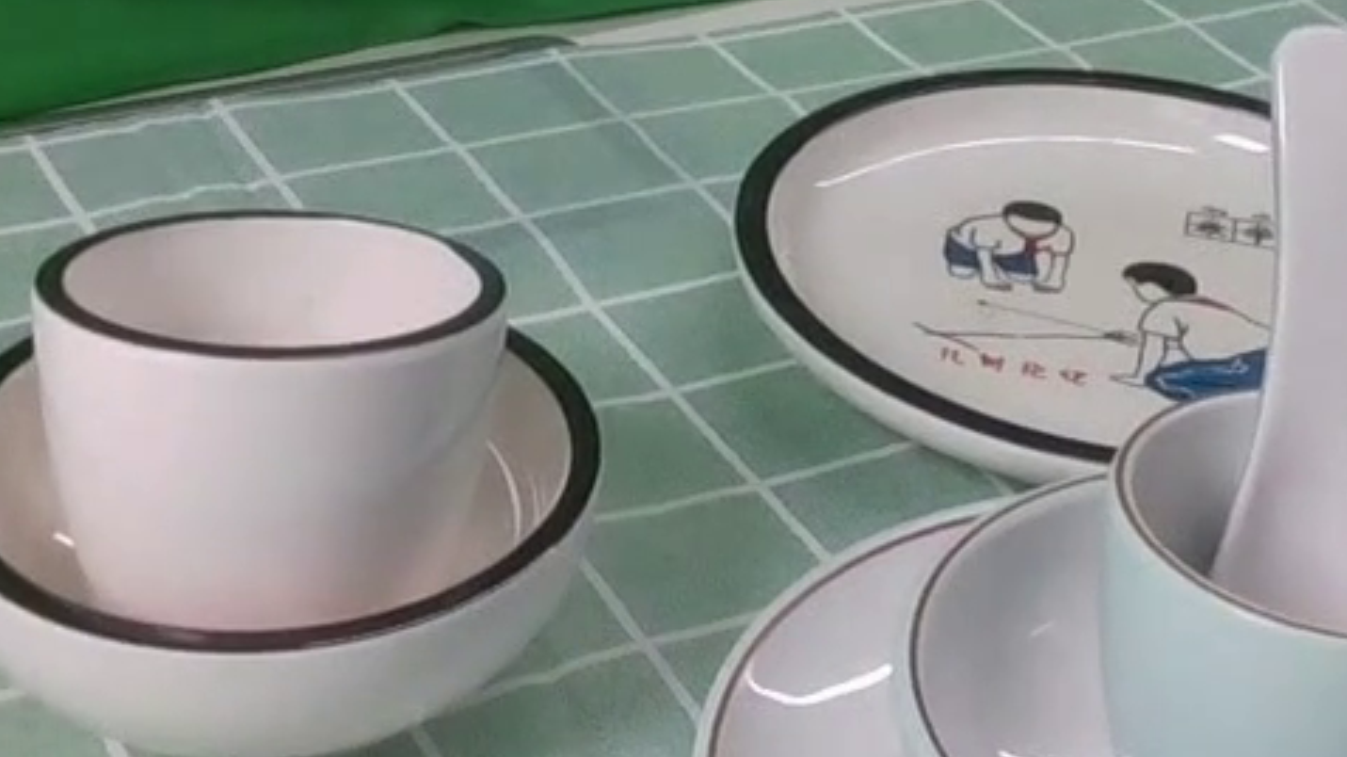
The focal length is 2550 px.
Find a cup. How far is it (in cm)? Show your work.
Pixel: (292, 410)
Endpoints: (46, 422), (481, 422)
Size in pixels = 481 − 46 = 435 px
Real size ≈ 6.9 cm
Depth = focal length × real size / size in pixels = 2550 × 6.9 / 435 = 40.4 cm
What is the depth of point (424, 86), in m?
0.68
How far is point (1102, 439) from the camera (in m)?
0.56
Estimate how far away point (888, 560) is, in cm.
48.6
